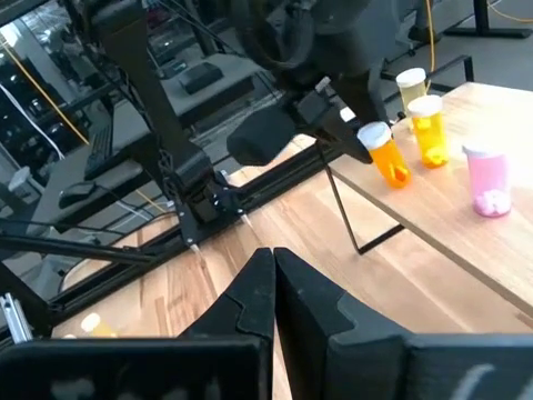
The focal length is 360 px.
Q1. Estimate the width of the yellow bottle near [426, 106]: is it below 0.04 m? Return a boolean.
A1. True

Q2. To get to the orange medicine bottle near [374, 137] in this view, which way must the pink white-capped bottle near [488, 165] slide, left or right?
A2. Left

Q3. Measured from the camera's view, what's the offset of the orange medicine bottle near [374, 137] from the yellow bottle near [426, 106] in left/right, up/down and forward/back?
A3. Left by 0.046 m, down by 0.028 m, back by 0.001 m

